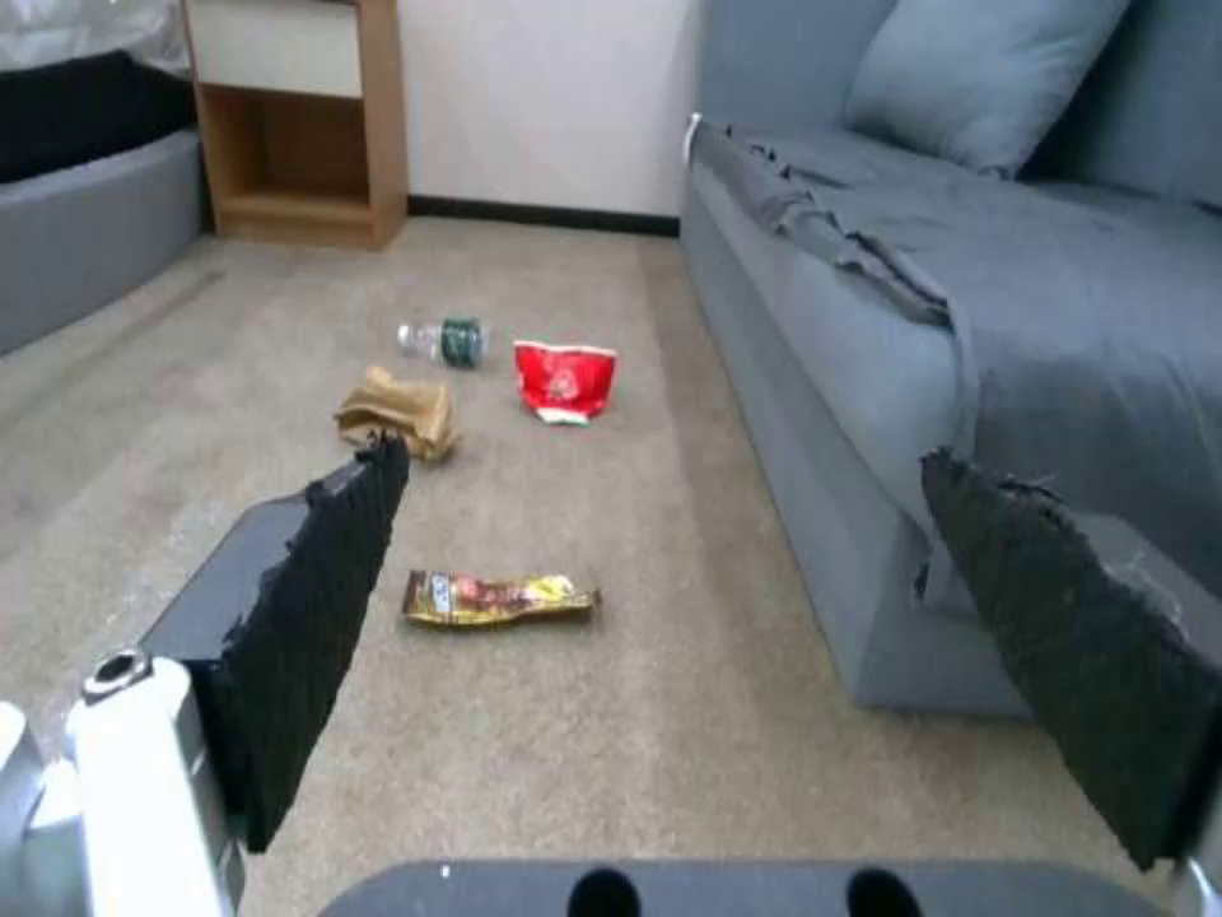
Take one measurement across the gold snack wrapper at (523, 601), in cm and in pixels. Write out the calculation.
Physical size ≈ 20.7 cm
Edges: (405, 597), (597, 605)
Apparent size = √((597 - 405)² + (605 - 597)²) = 192 px
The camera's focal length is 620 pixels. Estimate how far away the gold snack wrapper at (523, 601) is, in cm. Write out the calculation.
Depth = focal length × physical size / apparent size = 620 × 20.7 / 192 = 66.8 cm
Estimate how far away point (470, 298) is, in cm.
138.2
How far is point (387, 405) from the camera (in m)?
0.89
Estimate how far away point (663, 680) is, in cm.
63.2
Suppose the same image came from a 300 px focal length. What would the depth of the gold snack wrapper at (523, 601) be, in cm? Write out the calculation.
Depth = focal length × physical size / apparent size = 300 × 20.7 / 192 = 32.3 cm
